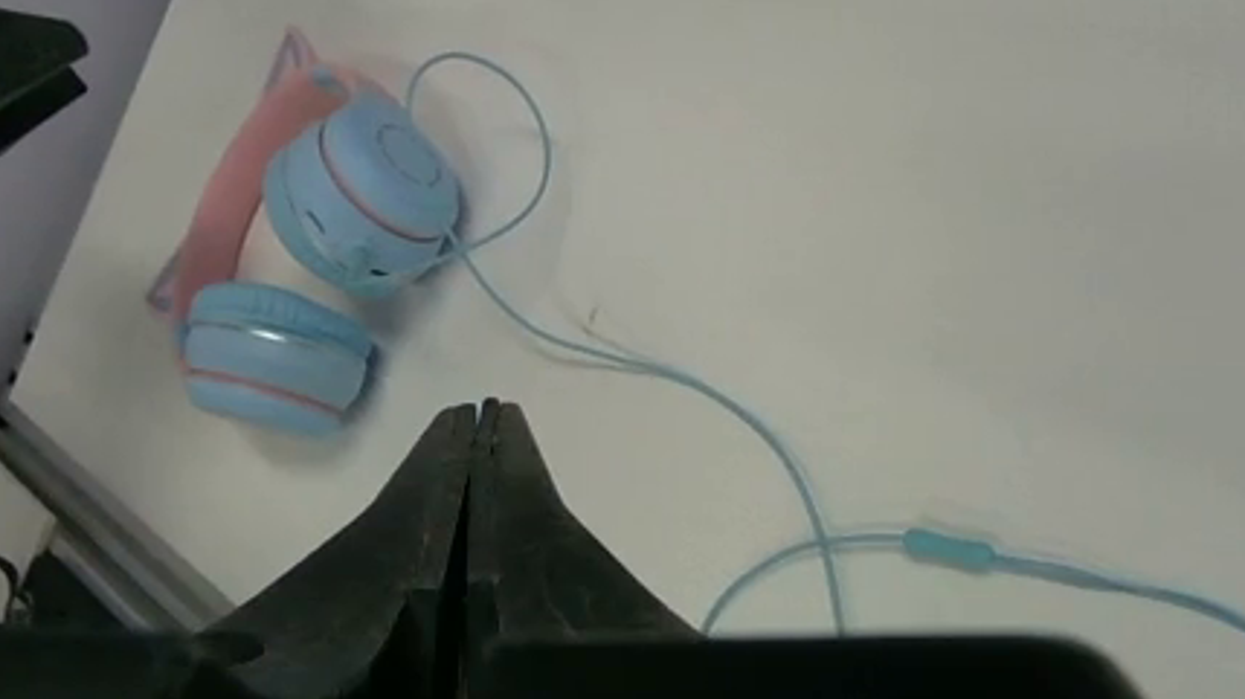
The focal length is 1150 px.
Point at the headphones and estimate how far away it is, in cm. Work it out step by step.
Position in the image: (367, 192)
Opposite edges: (220, 412), (392, 96)
Size in the image = sqrt((392 - 220)**2 + (412 - 96)**2) = 360 px
Actual size ~ 15.1 cm
Distance from the camera = focal length * actual size / size in the image = 1150 * 15.1 / 360 = 48.2 cm
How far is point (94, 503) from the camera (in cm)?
64.2
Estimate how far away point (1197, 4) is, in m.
0.330
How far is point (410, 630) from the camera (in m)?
0.077
